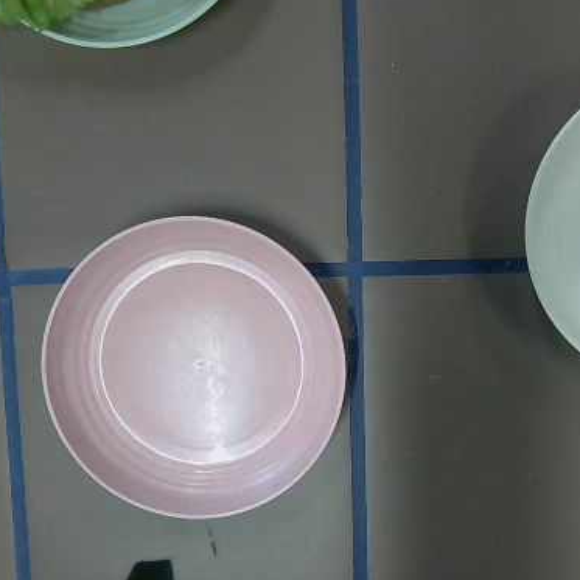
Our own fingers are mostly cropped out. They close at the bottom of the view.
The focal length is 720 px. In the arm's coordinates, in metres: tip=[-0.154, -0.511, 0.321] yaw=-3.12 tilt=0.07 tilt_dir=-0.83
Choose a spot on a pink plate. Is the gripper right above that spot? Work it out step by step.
Pink plate: pixel (193, 366)
Going straight down, the gripper lands at: (377, 366)
Offset right in the picture ≈ -0.127 m
Offset up in the picture ≈ 0.003 m
Picture right, in the arm's axes = (cos(yaw), sin(yaw)) = (cos(-3.12), sin(-3.12)) = (-1.000, -0.022)
Picture up, in the arm's axes = (-sin(yaw), cos(yaw)) = (0.022, -1.000)
Move = offset right × picture right + offset up × picture up = -0.127 × (-1.000, -0.022) + 0.003 × (0.022, -1.000) = (0.127, 0.000) m
New position = tip + move = (-0.154, -0.511) + (0.127, 0.000) = (-0.027, -0.511) m
Distance to move = √(0.127² + 0.000²) = 0.127 m
Lined up (within 0.02 m)? 0.127 ≥ 0.02, so no
